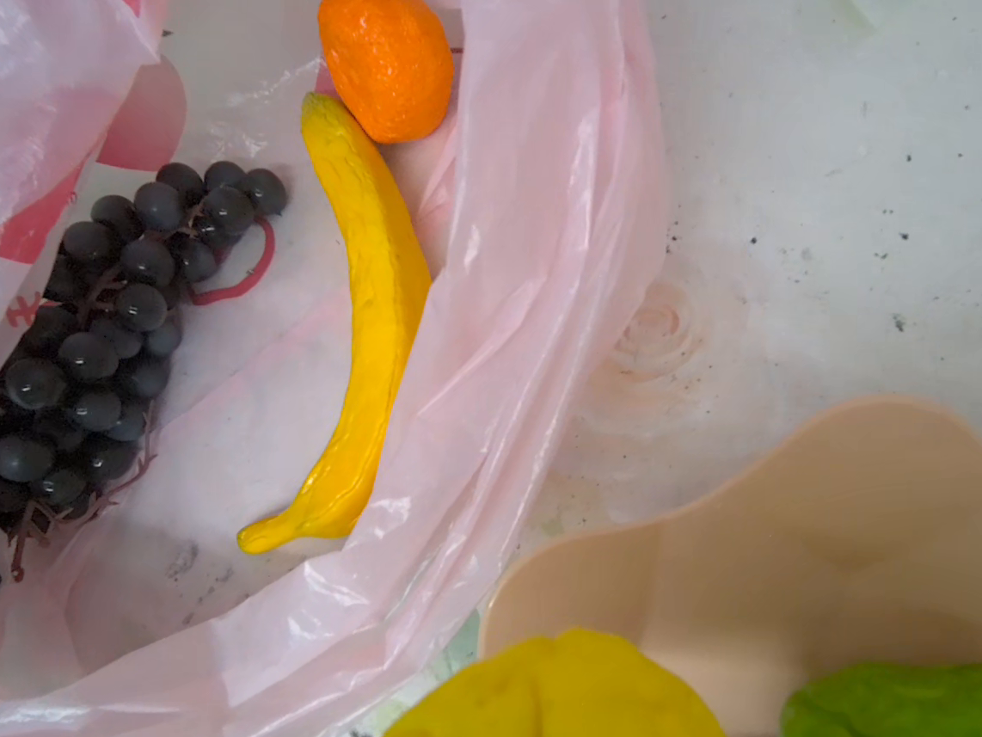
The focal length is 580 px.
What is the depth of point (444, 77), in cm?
24.3
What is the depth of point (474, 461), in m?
0.15
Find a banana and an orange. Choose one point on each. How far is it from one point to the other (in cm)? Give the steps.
Banana: pixel (389, 279), depth ≈ 21.6 cm
Orange: pixel (378, 25), depth ≈ 22.5 cm
Gap across the image ≈ 9.5 cm
Depth gap = 22.5 − 21.6 = 0.9 cm
Total distance = √(gap across the image² + depth gap²) = √(9.5² + 0.9²) = 9.5 cm
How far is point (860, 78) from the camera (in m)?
0.22
